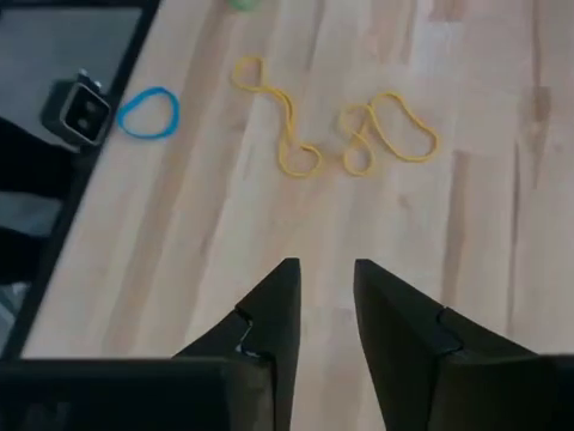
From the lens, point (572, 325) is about 24 centimeters away.
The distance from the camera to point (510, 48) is 32 centimeters.
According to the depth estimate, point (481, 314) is 26 centimeters from the camera.
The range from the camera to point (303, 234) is 30 centimeters.
